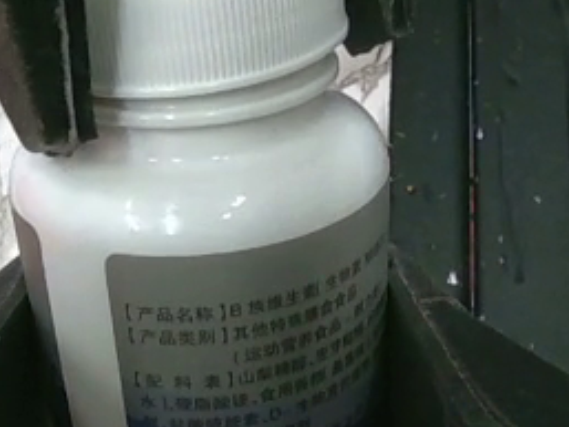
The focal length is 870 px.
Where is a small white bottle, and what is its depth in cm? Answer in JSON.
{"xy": [202, 251], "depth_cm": 9.5}
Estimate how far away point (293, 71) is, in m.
0.096
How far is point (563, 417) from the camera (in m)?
0.078
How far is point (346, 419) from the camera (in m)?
0.112
